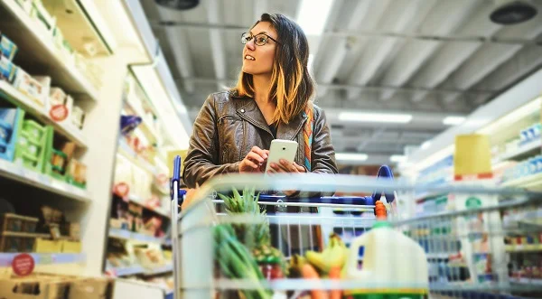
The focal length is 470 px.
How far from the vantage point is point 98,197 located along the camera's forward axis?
10.7ft

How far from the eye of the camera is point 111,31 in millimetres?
3357

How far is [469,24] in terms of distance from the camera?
7.16m

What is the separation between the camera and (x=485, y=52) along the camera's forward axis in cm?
840

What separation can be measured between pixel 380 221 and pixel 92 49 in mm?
3122

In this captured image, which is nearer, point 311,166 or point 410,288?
point 410,288

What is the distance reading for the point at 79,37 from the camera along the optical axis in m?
3.36

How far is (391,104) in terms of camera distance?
10578 mm

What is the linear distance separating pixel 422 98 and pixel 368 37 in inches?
138

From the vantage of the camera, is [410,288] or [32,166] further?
[32,166]

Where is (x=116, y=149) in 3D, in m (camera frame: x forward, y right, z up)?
(3.38, -1.11, 0.00)

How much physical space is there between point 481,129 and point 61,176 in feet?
18.0

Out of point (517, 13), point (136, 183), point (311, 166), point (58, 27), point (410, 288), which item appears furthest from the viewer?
point (517, 13)

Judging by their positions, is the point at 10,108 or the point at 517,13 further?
the point at 517,13

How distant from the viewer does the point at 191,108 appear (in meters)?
11.0

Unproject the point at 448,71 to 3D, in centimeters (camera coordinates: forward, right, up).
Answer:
(859, 324, 142)

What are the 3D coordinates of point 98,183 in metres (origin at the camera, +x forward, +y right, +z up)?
(3.28, -1.21, -0.24)

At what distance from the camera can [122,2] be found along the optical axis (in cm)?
294

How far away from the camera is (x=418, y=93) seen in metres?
10.2

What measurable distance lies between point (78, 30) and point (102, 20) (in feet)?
0.61

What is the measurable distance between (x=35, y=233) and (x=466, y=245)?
2.22 metres

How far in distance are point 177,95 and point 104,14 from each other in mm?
2186

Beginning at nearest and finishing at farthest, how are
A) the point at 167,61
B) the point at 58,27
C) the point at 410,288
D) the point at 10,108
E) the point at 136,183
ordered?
the point at 410,288 → the point at 10,108 → the point at 58,27 → the point at 136,183 → the point at 167,61
